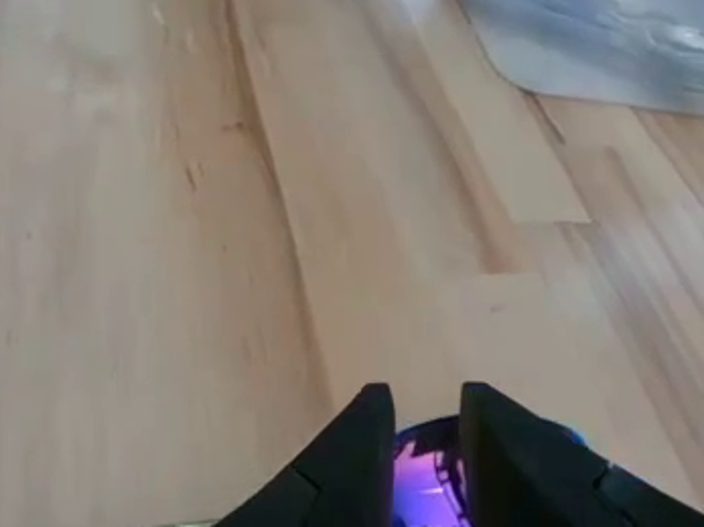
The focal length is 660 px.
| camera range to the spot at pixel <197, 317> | 19.7 cm |
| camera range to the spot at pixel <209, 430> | 17.5 cm |
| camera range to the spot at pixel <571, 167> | 30.1 cm |
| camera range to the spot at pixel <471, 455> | 9.5 cm |
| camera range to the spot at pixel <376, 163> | 26.6 cm |
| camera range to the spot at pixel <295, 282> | 21.5 cm |
